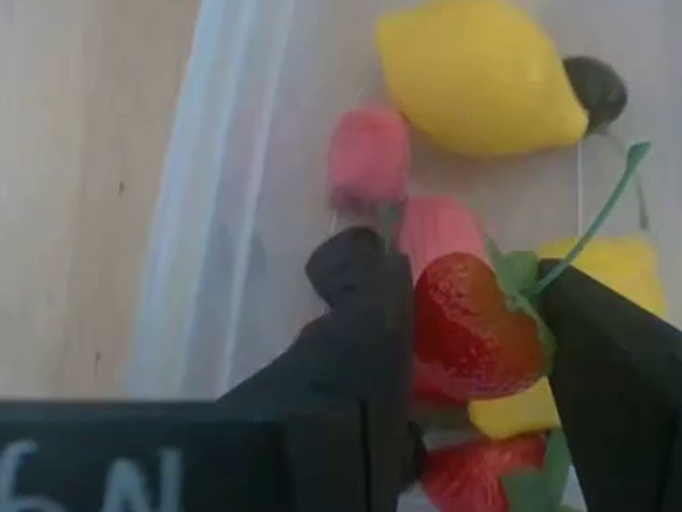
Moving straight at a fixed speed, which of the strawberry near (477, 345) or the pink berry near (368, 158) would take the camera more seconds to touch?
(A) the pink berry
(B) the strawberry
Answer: A
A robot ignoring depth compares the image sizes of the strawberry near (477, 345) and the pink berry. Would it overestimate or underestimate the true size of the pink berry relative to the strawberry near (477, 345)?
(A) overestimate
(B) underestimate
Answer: B
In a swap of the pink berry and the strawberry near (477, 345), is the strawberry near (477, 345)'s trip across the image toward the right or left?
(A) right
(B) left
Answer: B
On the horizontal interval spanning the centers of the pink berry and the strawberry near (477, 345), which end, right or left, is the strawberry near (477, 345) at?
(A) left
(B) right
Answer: B
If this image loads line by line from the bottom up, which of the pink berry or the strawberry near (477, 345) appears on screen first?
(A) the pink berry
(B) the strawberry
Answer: B
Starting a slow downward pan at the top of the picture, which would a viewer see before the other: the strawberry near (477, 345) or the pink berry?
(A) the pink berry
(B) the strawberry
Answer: A
